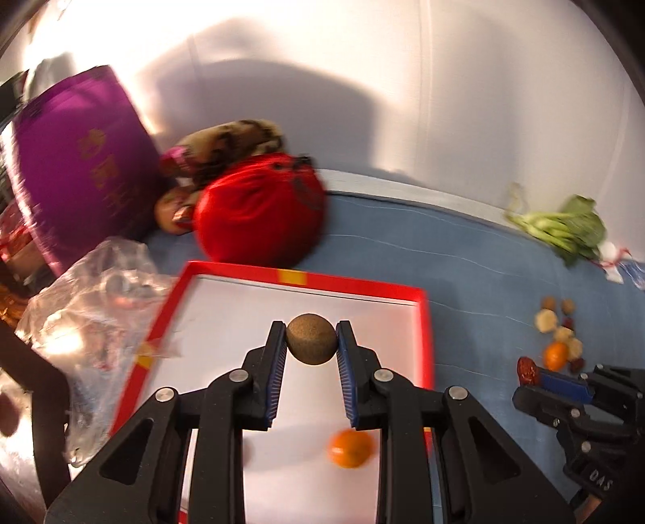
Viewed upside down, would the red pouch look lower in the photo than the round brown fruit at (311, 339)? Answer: Yes
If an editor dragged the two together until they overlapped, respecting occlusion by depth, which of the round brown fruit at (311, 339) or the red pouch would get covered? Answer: The red pouch
